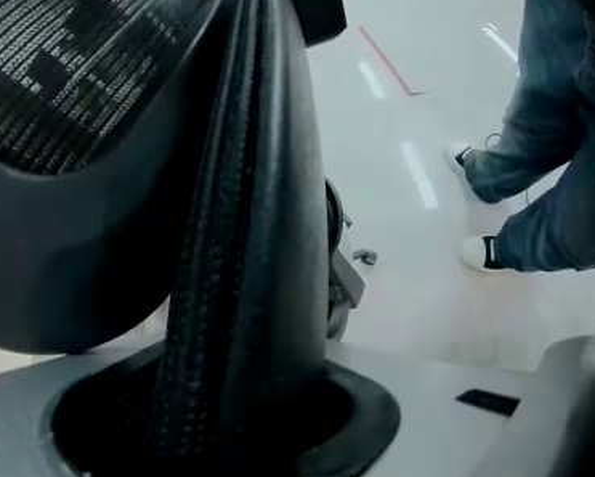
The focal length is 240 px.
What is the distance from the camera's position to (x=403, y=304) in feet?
3.12

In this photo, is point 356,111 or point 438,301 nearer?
point 438,301

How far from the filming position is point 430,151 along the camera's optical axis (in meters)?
1.07

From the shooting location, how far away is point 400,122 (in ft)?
3.79

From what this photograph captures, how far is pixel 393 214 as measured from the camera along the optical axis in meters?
1.06

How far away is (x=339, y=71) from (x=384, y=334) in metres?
1.44

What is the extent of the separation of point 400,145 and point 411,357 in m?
0.89

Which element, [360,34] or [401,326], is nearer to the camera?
[401,326]

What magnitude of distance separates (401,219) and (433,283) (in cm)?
28.3

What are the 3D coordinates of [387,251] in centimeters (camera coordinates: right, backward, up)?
(36.8, -102.6, -5.5)

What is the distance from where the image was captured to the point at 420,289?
0.95m

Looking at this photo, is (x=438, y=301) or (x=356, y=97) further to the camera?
(x=356, y=97)

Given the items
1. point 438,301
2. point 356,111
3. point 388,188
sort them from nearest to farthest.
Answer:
point 438,301, point 388,188, point 356,111

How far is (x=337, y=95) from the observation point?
51.53 inches

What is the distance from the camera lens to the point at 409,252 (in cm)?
99.8

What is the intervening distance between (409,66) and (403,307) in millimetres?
1267

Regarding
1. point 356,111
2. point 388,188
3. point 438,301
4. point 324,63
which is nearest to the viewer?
point 438,301

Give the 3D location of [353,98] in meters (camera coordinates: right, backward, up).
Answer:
(0.350, -1.271, 0.762)

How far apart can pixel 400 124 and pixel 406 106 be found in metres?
0.12

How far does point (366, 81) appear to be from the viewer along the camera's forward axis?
127.9 cm

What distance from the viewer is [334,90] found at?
1.32 meters

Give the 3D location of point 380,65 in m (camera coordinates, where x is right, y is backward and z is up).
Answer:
(0.559, -1.282, 0.999)

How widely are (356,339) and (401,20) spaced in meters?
1.96
